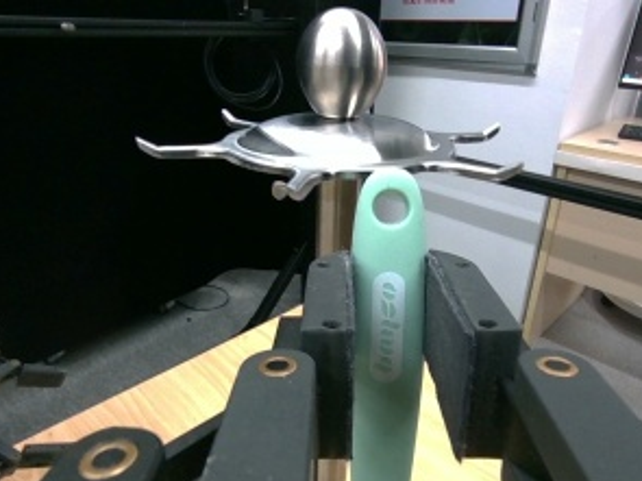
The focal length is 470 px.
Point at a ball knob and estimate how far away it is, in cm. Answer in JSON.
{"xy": [342, 48], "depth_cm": 15.2}
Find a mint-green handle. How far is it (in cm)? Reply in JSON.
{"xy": [388, 240], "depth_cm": 9.8}
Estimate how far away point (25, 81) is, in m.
1.204
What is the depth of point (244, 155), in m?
0.156
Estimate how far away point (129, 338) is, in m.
1.717
